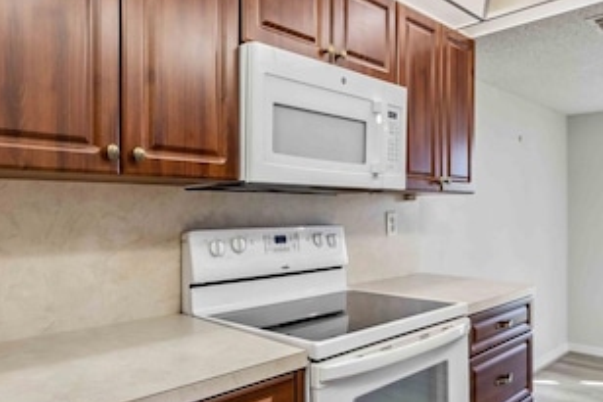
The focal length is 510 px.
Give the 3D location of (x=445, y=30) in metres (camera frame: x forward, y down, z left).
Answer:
(2.37, -0.80, -0.68)

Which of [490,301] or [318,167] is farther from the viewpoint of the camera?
[490,301]

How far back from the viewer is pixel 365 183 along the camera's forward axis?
1.86 m

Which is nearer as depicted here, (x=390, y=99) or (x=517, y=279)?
(x=390, y=99)

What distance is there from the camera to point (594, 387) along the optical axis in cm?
370

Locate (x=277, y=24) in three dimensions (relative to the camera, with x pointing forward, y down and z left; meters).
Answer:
(1.64, -0.57, 0.08)

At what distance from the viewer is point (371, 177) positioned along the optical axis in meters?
1.87

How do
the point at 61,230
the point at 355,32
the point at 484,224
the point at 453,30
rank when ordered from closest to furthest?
the point at 61,230 < the point at 355,32 < the point at 453,30 < the point at 484,224

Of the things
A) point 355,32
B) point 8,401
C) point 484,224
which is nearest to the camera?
point 8,401

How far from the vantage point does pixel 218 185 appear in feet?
5.44

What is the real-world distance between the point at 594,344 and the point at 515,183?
1813 millimetres

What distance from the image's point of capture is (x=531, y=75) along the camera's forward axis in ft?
10.9

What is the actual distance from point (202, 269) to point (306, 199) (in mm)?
634

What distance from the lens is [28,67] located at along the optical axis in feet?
3.76

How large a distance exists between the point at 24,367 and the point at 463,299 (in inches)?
61.7

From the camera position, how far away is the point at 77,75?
4.00 ft

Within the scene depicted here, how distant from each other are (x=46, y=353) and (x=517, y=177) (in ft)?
11.6

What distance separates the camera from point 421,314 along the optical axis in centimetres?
169

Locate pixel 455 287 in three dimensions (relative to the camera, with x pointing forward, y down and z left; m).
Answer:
(2.36, 0.40, -0.72)

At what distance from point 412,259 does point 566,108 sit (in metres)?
2.53

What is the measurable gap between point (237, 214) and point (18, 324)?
0.81 m

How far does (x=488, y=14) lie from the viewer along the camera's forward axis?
2.44m

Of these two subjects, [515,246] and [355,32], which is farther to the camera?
[515,246]
